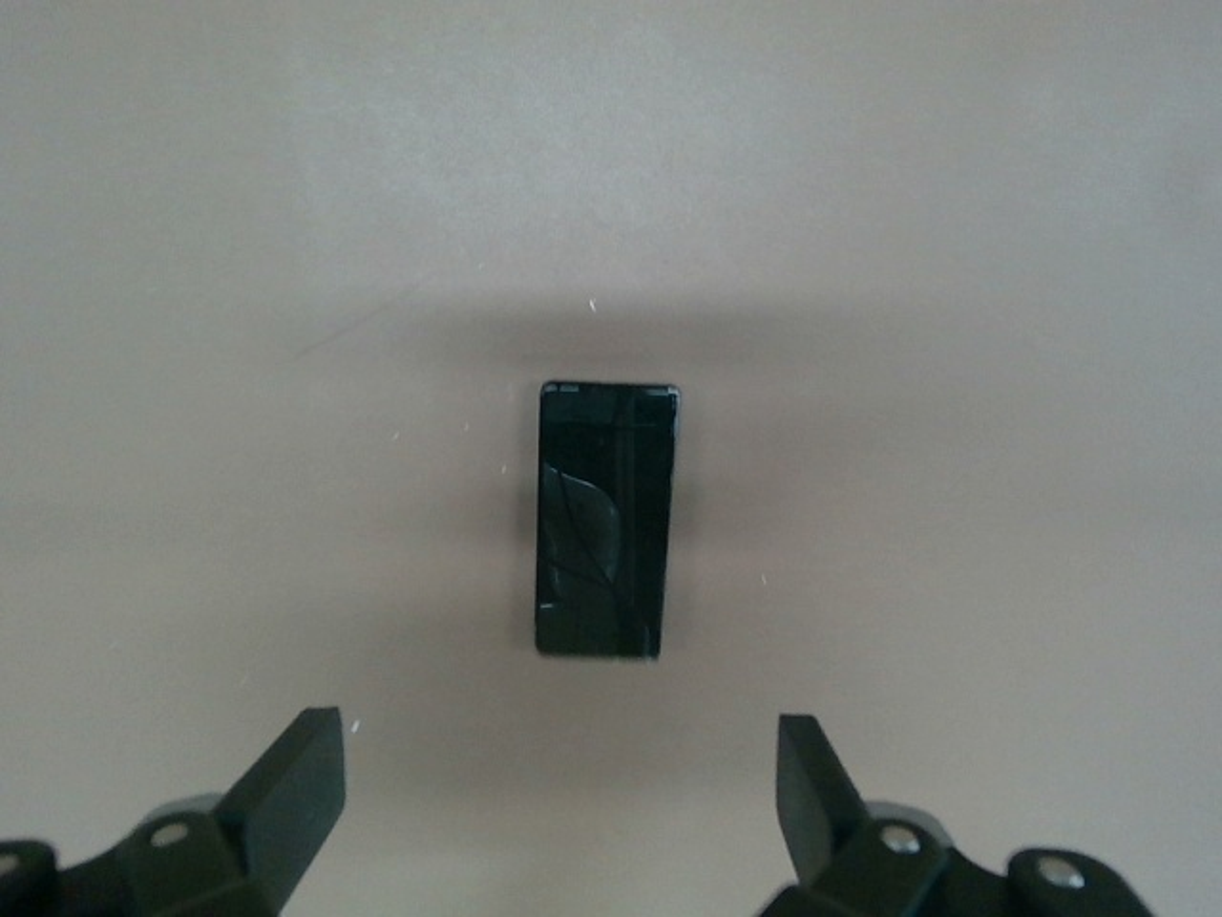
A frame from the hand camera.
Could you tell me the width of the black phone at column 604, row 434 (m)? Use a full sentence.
For the black phone at column 604, row 434, the width is 0.070 m.
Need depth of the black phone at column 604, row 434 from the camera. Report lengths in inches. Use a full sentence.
The camera sees the black phone at column 604, row 434 at a depth of 15.1 in.
